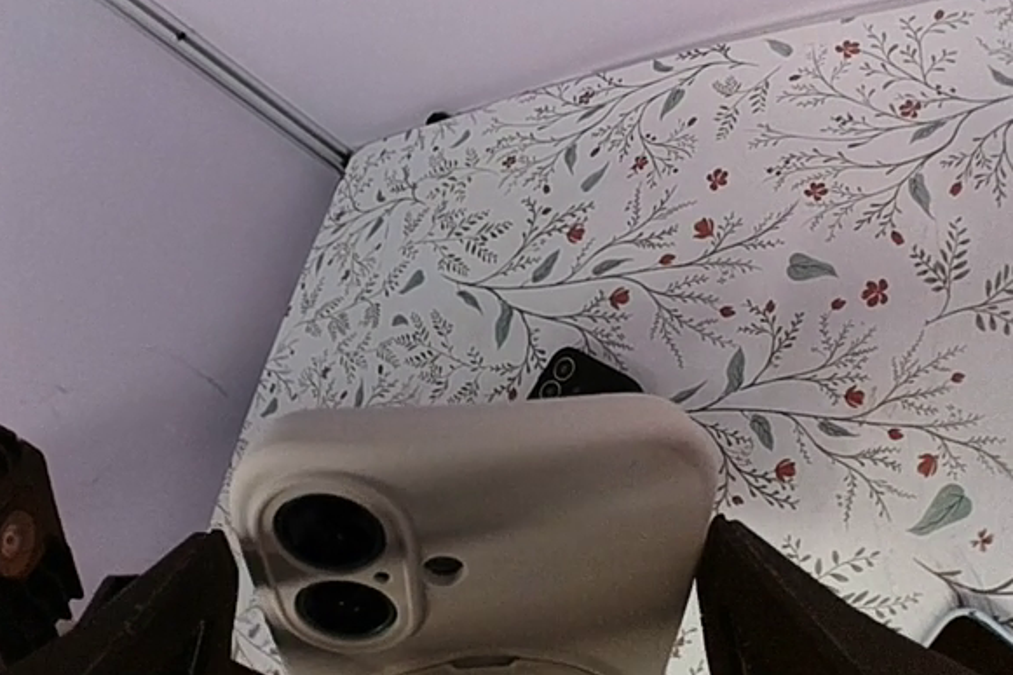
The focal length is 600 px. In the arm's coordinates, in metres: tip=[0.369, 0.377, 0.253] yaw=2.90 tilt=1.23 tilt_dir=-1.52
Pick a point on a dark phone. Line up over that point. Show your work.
Dark phone: pixel (572, 372)
Where the gripper would land: (465, 568)
Error right in the picture ~ -0.092 m, after correcting for the viewing angle (in raw pixels, the point is right of the landing spot)
Error up in the picture ~ 0.165 m
Picture right, in the arm's axes = (cos(yaw), sin(yaw)) = (cos(2.90), sin(2.90)) = (-0.971, 0.239)
Picture up, in the arm's axes = (-sin(yaw), cos(yaw)) = (-0.239, -0.971)
Move = error right * picture right + error up * picture up = -0.092 * (-0.971, 0.239) + 0.165 * (-0.239, -0.971) = (0.050, -0.182) m
Goal = tip + move = (0.369, 0.377) + (0.050, -0.182) = (0.419, 0.195) m
Distance to move = sqrt(0.050**2 + (-0.182)**2) = 0.189 m
Lined up before moving (within 0.02 m)? 0.189 >= 0.02, so no
